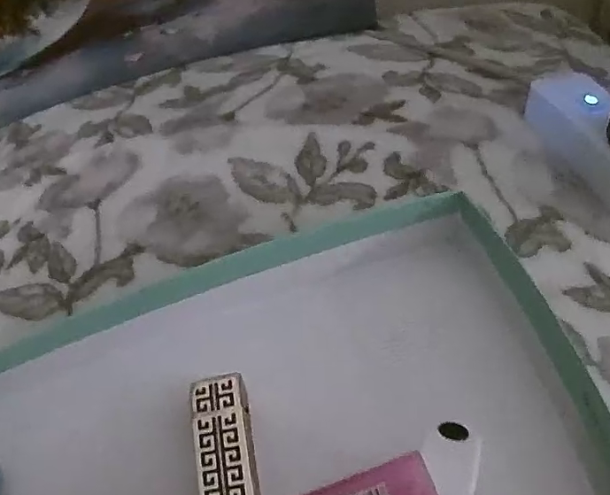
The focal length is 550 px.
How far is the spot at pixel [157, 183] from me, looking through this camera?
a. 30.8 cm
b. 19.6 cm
a.

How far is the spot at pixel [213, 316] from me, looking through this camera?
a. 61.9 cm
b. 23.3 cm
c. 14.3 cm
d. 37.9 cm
b.

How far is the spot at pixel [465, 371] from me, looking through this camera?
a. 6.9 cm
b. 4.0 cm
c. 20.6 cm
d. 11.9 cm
c.

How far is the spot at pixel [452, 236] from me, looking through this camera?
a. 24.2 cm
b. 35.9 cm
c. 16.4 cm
a.

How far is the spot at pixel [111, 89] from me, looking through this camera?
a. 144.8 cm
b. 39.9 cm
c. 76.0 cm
b.

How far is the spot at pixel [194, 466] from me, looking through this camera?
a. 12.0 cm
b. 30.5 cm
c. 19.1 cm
c.

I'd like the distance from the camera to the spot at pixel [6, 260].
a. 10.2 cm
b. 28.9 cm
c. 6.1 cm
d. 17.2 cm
b.

